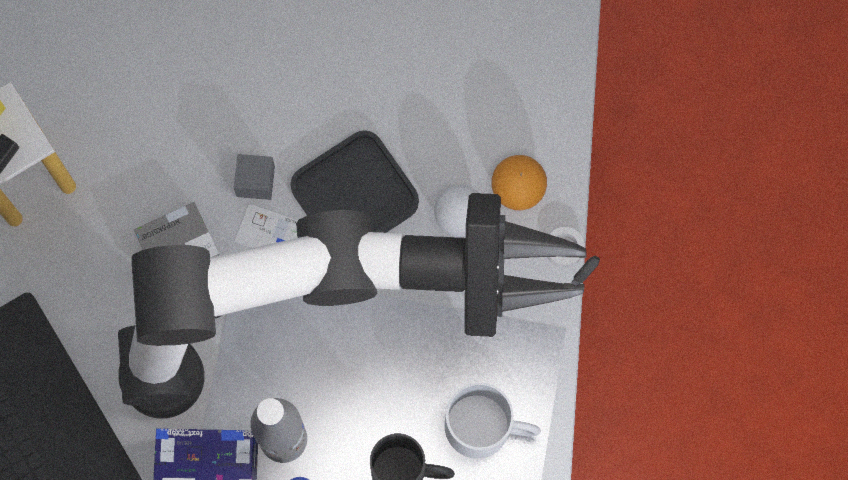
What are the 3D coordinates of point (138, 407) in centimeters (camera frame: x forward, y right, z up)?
(220.7, -35.3, -20.7)

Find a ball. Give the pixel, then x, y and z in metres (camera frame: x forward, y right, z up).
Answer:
(453, 209), at (2.240, 0.037, 0.038)

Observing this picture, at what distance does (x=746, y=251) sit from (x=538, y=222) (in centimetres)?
74.5

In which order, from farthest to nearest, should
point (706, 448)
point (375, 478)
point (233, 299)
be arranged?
point (706, 448) > point (375, 478) > point (233, 299)

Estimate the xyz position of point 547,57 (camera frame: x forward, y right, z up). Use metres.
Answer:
(2.359, 0.163, 0.241)

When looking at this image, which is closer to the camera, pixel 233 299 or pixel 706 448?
pixel 233 299

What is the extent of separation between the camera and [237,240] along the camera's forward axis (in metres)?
2.293

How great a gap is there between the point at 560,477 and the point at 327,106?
22.38 inches

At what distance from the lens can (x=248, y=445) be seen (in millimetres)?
2152

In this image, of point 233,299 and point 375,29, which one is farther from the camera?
point 375,29

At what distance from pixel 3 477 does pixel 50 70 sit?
1.760 feet

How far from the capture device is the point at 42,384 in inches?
87.95

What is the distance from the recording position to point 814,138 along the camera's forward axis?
117.74 inches

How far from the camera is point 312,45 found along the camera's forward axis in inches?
92.89

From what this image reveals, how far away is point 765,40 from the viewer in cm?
303.2

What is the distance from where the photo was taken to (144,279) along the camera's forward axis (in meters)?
1.782

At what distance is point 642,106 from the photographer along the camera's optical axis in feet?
9.845

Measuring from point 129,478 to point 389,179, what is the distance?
503mm
